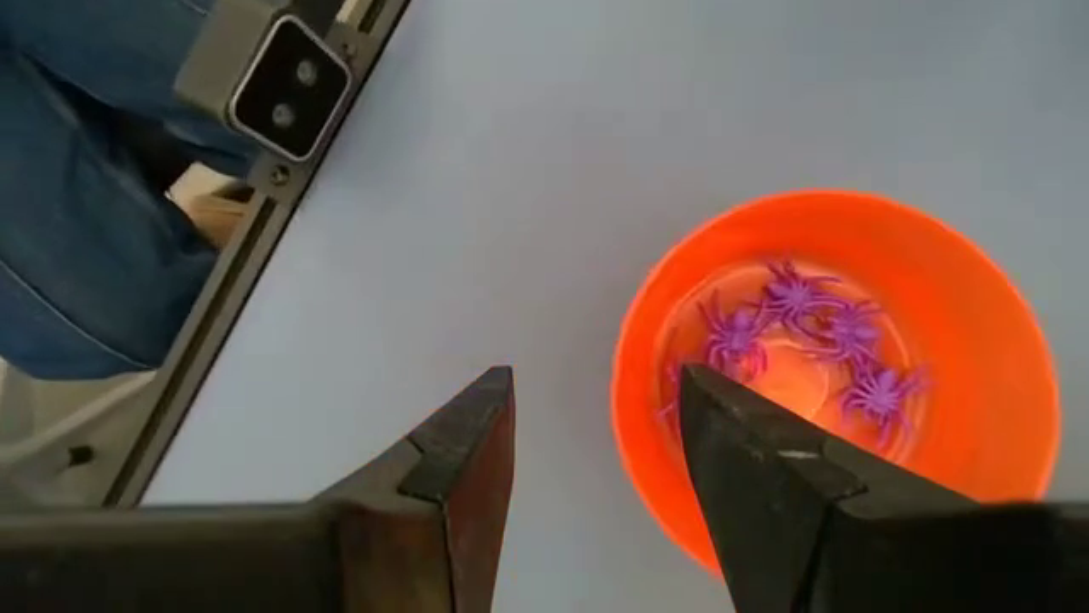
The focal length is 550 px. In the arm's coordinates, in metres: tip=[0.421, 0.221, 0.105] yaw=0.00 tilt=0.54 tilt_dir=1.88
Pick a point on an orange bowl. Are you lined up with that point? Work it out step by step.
Orange bowl: pixel (977, 445)
Spot straight below the gripper: (610, 398)
Gap right in the image ≈ 0.108 m
Gap up in the image ≈ -0.013 m
Image right, in the arm's axes = (cos(yaw), sin(yaw)) = (cos(0.00), sin(0.00)) = (1.000, 0.000)
Image up, in the arm's axes = (-sin(yaw), cos(yaw)) = (0.000, 1.000)
Move = gap right × image right + gap up × image up = 0.108 × (1.000, 0.000) + (-0.013) × (0.000, 1.000) = (0.108, -0.013) m
New position = tip + move = (0.421, 0.221) + (0.108, -0.013) = (0.529, 0.208) m
Distance to move = √(0.108² + (-0.013)²) = 0.109 m
Lined up (within 0.02 m)? 0.109 ≥ 0.02, so no
